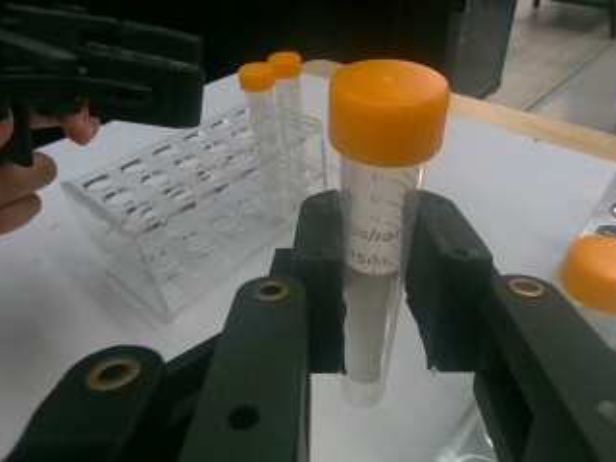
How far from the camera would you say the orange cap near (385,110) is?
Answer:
Maybe 2.3 inches.
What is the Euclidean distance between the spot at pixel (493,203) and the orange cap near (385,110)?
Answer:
Roughly 12.0 inches.
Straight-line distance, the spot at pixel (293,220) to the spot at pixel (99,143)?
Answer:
I'd say 10.3 inches.
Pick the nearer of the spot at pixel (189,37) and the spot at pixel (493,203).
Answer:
The closer one is the spot at pixel (189,37).
